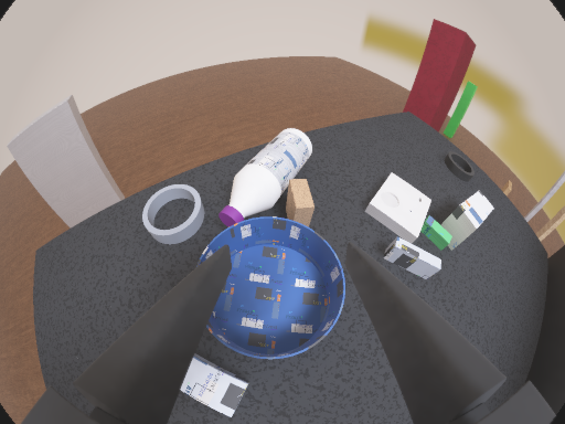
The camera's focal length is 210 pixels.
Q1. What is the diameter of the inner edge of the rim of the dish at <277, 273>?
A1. Roughly 14.1 cm

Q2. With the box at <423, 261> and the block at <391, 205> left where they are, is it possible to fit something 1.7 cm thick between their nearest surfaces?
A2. Yes

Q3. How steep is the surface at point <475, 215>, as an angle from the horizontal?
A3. Roughly 1°

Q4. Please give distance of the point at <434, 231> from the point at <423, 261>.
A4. Roughly 8.5 cm

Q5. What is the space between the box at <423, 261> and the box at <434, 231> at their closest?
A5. Roughly 5.7 cm

